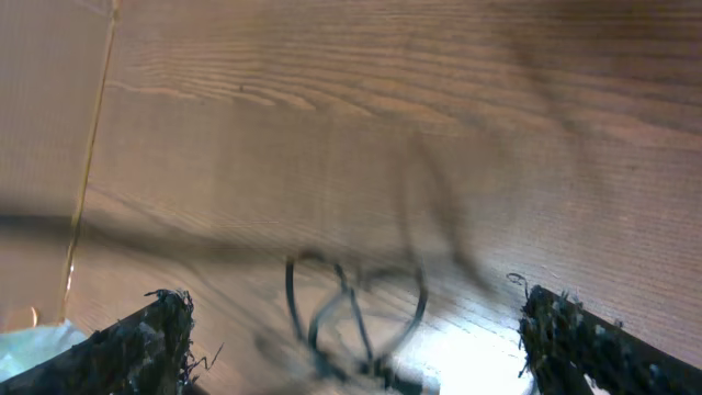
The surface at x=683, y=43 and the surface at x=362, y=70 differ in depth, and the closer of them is the surface at x=683, y=43.
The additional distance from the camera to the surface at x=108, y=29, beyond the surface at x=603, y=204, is 39.5 centimetres.
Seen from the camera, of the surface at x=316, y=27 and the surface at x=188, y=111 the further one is the surface at x=188, y=111.
